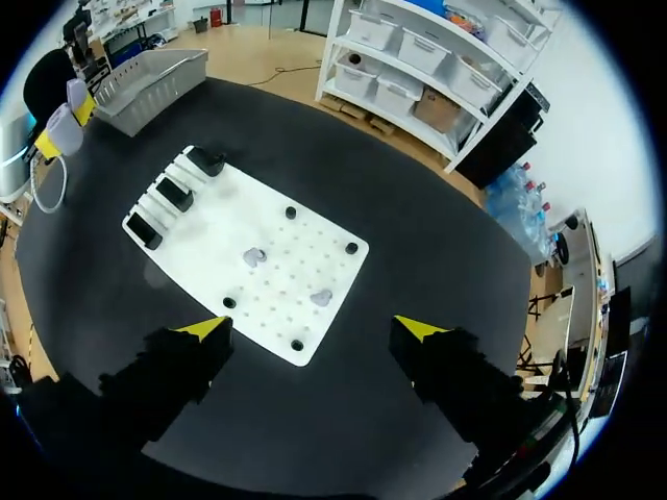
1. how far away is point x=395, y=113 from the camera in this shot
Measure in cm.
Roughly 128.5 centimeters.
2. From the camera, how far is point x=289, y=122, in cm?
Roughly 32.0 centimeters.
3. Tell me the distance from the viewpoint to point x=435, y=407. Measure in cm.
Roughly 20.2 centimeters.
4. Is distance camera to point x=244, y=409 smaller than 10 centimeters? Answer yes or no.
No.
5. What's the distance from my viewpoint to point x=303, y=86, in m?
Roughly 1.537 meters.
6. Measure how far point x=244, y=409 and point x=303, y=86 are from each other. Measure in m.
Roughly 2.035 meters.
